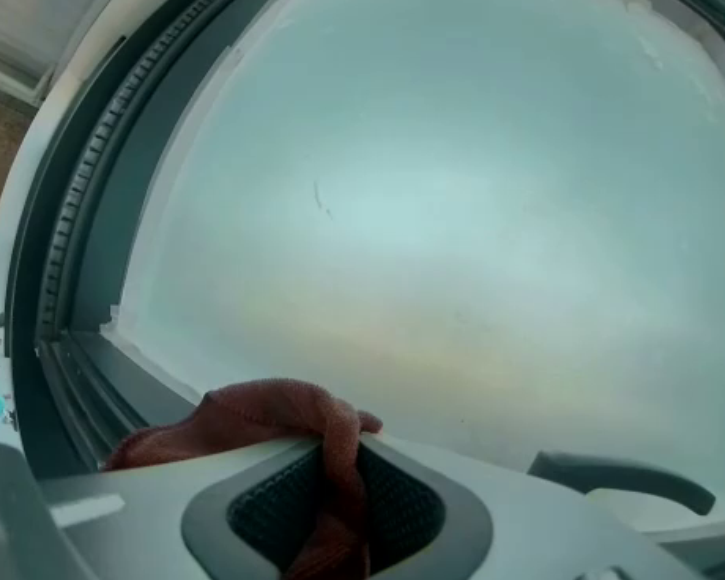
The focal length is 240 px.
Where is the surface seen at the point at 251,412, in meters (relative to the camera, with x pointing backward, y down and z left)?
(-0.097, 0.057, 0.053)

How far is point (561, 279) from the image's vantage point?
4.32 inches

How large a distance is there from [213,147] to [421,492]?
28.7 cm

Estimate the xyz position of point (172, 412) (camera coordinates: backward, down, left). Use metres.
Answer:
(-0.117, 0.078, 0.124)

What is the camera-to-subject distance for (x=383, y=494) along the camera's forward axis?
7.2 centimetres

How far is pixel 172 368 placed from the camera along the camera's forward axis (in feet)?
0.52

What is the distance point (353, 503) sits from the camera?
8.0 centimetres

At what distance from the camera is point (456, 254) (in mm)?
125

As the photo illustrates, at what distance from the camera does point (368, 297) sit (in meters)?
0.13

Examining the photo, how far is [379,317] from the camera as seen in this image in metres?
0.13

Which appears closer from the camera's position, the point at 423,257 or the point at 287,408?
the point at 287,408

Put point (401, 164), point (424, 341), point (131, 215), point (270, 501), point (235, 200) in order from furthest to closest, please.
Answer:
point (131, 215), point (235, 200), point (401, 164), point (424, 341), point (270, 501)

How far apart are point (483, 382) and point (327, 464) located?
0.09 meters

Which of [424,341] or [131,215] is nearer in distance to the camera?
[424,341]

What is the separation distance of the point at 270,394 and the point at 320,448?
0.112 feet

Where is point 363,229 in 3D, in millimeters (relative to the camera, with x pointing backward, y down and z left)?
(-139, -35, -1)

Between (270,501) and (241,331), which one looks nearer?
(270,501)

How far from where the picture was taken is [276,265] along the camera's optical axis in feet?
0.48

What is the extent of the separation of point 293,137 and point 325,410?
18.6 centimetres

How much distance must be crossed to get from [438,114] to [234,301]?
188 millimetres

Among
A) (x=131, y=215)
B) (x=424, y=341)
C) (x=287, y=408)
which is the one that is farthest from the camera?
(x=131, y=215)

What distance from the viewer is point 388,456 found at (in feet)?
0.25
